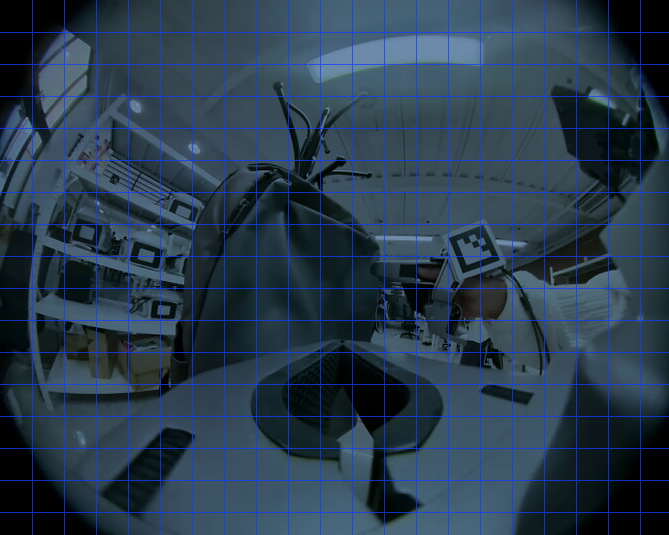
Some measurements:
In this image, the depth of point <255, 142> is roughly 1.7 meters.
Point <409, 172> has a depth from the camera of 1.9 meters.
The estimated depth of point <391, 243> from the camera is 3.9 meters.
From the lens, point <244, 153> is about 1.7 meters away.
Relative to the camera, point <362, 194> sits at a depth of 2.5 meters.
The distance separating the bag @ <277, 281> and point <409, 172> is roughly 2.4 meters.
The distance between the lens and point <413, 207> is 2.6 meters.
